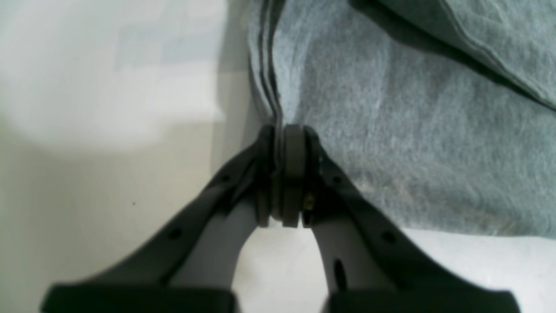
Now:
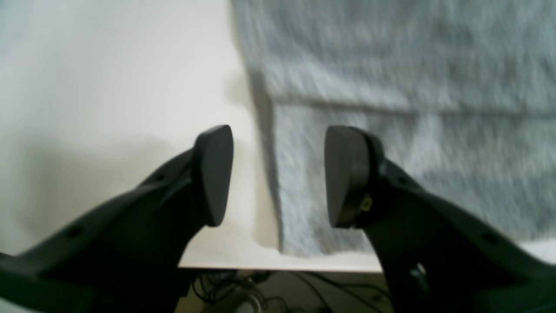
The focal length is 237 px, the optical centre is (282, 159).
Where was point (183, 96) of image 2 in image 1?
[63, 124]
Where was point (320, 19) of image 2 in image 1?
[315, 82]
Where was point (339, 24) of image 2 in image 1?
[338, 100]
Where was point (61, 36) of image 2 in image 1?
out of view
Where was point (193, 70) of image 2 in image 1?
[94, 87]
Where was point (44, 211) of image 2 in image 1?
out of view
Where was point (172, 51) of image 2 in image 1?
[64, 44]
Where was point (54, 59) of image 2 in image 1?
out of view
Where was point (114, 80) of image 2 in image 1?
out of view
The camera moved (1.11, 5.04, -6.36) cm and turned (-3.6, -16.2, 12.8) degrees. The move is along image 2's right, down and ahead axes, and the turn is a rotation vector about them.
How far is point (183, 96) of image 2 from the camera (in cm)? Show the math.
Same point in image 1: (63, 124)
Lens distortion: small
Corrected for the turn = (63, 124) rotated by (3.6, 16.2, -12.8) degrees = (159, 151)
Disparity in y = 151 - 96 = 55 px
Pixels from centre = 151 - 159 = -8 px
Depth = (focal length * move down - pixels from centre * move ahead) / disparity = (237 * 5.04 - (-8) * (-6.36)) / 55 = (1194.48 - 50.88) / 55 = 1143.6 / 55 = 20.8 cm
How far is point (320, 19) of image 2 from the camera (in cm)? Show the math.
Same point in image 1: (315, 82)
Lens distortion: small
Corrected for the turn = (315, 82) rotated by (3.6, 16.2, -12.8) degrees = (367, 45)
Disparity in x = 367 - 320 = 47 px
Pixels from centre = 367 - 282 = 85 px
Depth = (focal length * move right - pixels from centre * move ahead) / disparity = (237 * 1.11 - 85 * (-6.36)) / 47 = (263.07 - (-540.6)) / 47 = 803.67 / 47 = 17.1 cm
